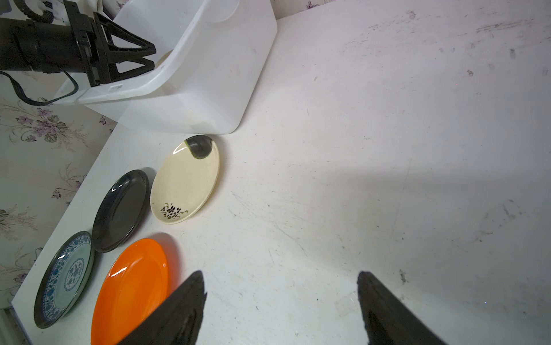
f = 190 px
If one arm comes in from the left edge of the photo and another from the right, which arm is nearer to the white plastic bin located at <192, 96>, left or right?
left
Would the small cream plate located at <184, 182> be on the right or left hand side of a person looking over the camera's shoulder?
left
